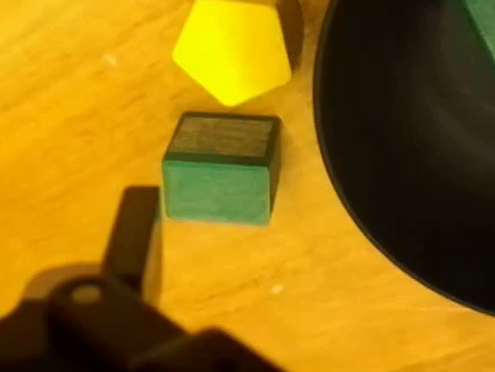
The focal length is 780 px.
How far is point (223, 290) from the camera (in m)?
0.362
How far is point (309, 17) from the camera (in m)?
0.286
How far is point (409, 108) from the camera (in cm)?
27.1
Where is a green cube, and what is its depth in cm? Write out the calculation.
Position in the image: (219, 169)
Opposite edges: (162, 165), (277, 171)
Apparent span = √((277 − 162)² + (171 − 165)²) = 115 px
Physical span ≈ 4.2 cm
Depth = focal length × physical span / apparent span = 780 × 4.2 / 115 = 28.5 cm
